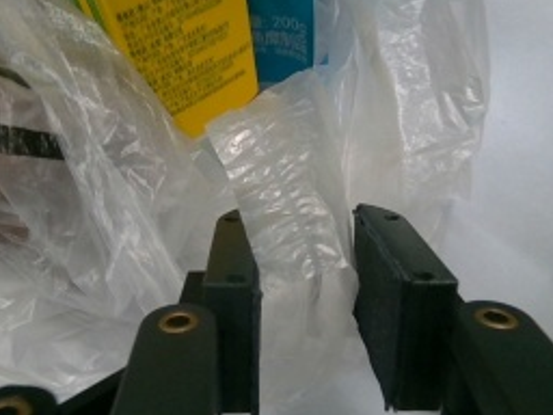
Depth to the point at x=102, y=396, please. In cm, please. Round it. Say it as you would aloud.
six centimetres

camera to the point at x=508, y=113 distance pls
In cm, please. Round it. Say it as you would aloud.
nineteen centimetres

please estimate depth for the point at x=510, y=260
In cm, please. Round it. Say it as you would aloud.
fifteen centimetres

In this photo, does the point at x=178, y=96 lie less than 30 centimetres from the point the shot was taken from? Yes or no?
yes

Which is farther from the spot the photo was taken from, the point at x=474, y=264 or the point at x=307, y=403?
the point at x=474, y=264

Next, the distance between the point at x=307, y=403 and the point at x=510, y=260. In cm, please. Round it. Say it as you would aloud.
eight centimetres

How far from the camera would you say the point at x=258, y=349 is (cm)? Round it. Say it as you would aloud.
eight centimetres

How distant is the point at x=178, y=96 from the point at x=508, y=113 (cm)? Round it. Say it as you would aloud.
thirteen centimetres

